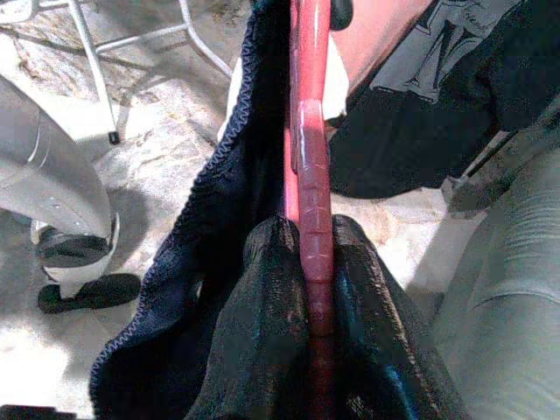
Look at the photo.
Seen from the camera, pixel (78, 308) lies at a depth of 27.8 in.
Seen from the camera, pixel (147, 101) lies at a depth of 42.0 in.
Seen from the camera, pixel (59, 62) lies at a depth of 41.7 in.
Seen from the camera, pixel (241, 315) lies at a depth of 2.4 in.
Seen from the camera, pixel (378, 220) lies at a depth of 41.8 in.
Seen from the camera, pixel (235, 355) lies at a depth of 2.2 in.
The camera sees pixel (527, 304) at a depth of 21.7 in.
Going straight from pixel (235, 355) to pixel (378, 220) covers 41.3 in.
